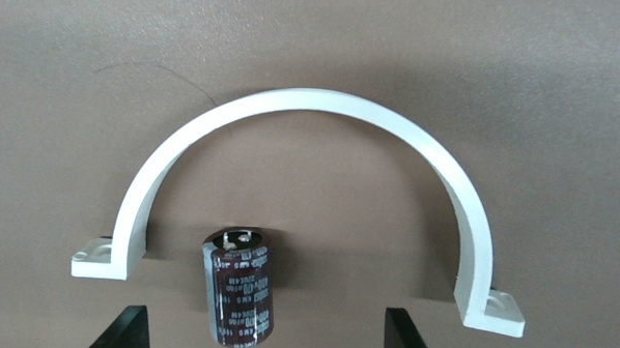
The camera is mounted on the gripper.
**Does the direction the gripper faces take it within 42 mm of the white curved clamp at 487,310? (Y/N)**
N.

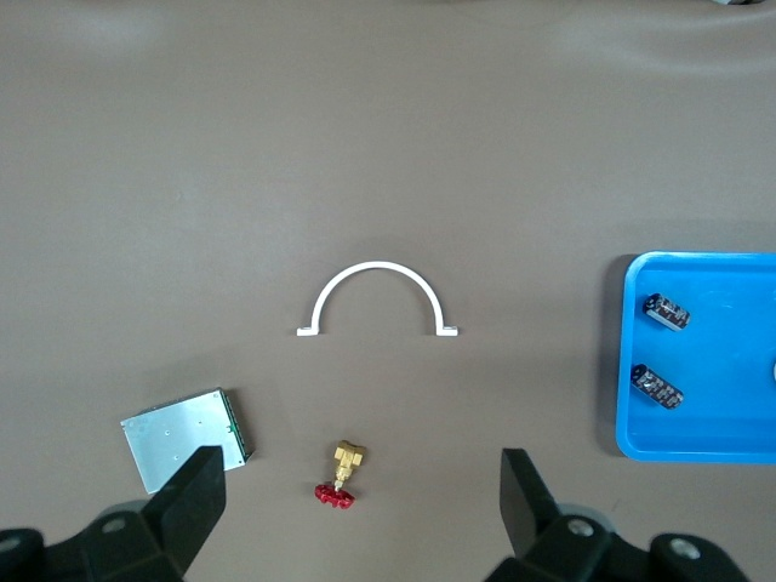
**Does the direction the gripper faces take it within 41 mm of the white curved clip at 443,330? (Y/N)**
N.

